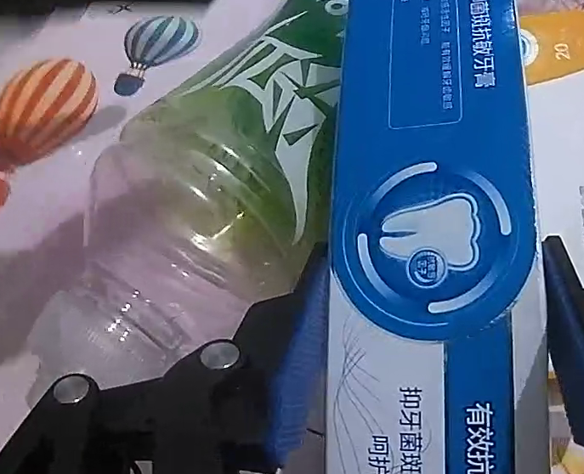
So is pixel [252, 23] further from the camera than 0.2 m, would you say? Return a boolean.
true
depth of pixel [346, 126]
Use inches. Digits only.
4.9
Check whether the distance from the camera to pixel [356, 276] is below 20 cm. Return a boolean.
true
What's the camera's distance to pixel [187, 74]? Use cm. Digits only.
25.6
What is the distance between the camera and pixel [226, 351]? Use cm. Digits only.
9.1
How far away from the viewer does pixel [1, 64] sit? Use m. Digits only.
0.268
